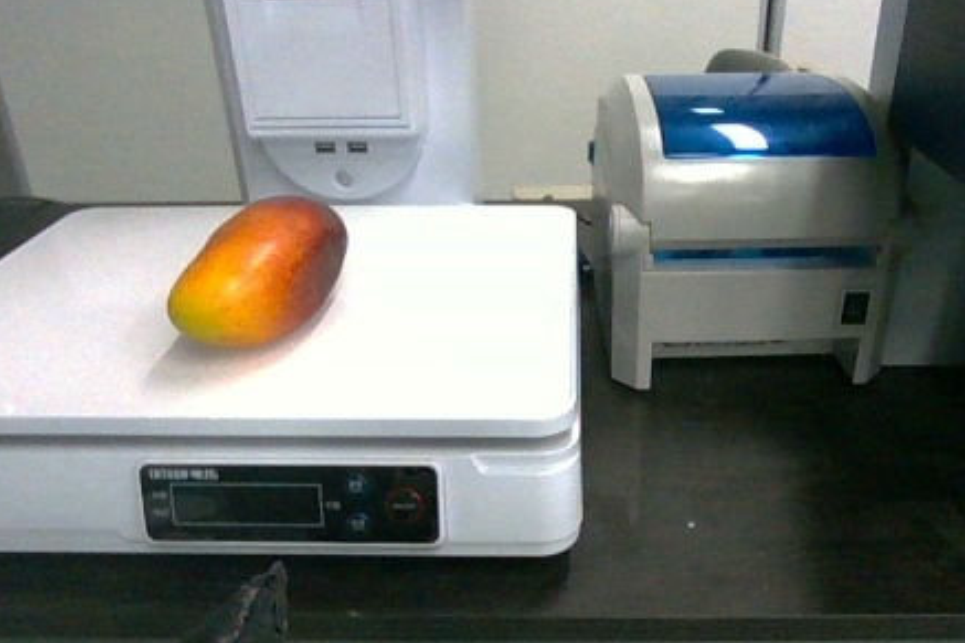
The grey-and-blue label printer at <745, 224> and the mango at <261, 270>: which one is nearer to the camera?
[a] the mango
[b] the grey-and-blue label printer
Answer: [a]
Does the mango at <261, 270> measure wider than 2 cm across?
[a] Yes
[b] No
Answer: [a]
